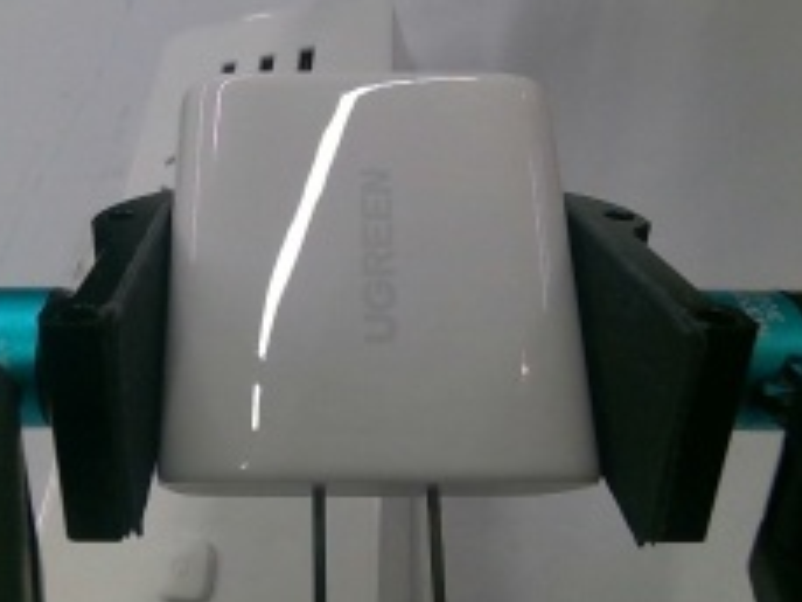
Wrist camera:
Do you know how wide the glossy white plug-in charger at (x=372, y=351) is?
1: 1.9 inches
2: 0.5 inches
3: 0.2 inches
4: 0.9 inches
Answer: 1
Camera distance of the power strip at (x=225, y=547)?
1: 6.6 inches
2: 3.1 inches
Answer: 1
